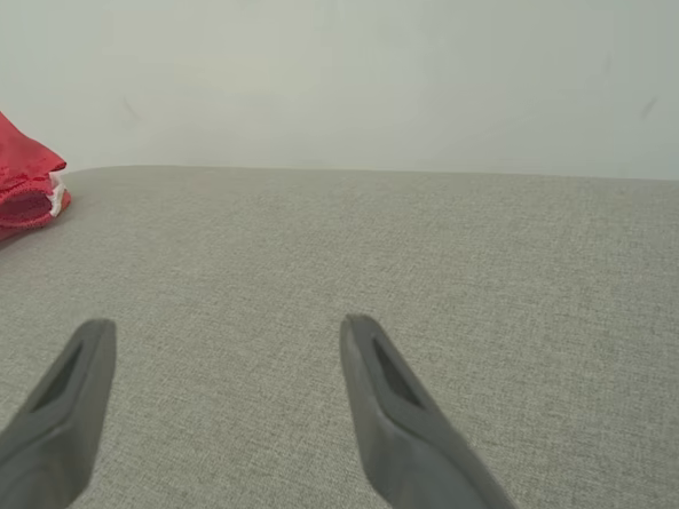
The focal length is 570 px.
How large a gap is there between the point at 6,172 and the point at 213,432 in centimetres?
31.1

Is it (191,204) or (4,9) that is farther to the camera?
(4,9)

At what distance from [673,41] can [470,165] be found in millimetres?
186

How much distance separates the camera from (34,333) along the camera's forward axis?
0.30m

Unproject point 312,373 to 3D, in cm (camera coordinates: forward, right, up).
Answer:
(24.1, -1.1, -5.2)

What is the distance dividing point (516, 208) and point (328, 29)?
1.107ft

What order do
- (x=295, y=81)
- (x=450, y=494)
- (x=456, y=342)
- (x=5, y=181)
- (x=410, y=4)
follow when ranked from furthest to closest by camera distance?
(x=295, y=81), (x=410, y=4), (x=5, y=181), (x=456, y=342), (x=450, y=494)

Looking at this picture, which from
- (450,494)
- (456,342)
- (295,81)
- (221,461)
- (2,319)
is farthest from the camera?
(295,81)

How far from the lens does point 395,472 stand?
8.1 centimetres

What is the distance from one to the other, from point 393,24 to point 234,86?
201 millimetres

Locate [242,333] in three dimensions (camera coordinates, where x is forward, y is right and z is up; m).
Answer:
(0.271, -0.048, -0.039)

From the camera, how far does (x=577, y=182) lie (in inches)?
15.20

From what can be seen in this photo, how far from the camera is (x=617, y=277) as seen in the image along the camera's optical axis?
0.28 m

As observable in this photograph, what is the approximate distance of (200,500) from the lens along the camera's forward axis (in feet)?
0.64

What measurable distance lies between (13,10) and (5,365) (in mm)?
683

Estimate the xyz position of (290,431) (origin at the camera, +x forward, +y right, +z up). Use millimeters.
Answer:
(216, -19, -71)

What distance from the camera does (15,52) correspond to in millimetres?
794

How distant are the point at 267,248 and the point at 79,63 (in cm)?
57.6

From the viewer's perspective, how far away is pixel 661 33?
1.626 feet

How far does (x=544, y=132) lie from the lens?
22.13 inches

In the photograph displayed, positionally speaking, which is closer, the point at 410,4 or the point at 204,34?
the point at 410,4

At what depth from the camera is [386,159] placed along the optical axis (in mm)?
635

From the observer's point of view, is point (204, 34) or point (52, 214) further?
point (204, 34)
